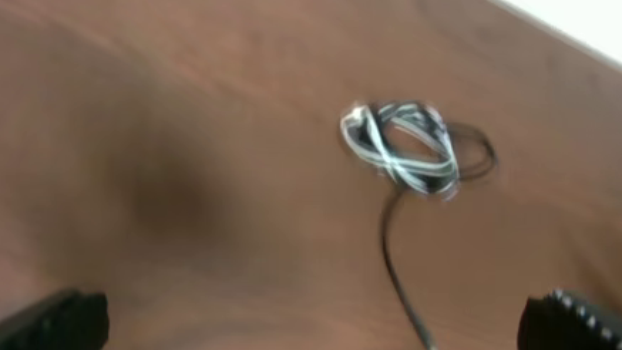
distance from camera to the point at 607,107? Report lengths in inches. Tell me briefly.
About 27.1 in.
Quick one: how much further out is the point at 262,16 than the point at 127,244? Report lengths in inches. Tell me briefly.
The point at 262,16 is 5.7 in farther back.
Which one's further back, the point at 517,288 or the point at 565,188? Tell me briefly.
That's the point at 565,188.
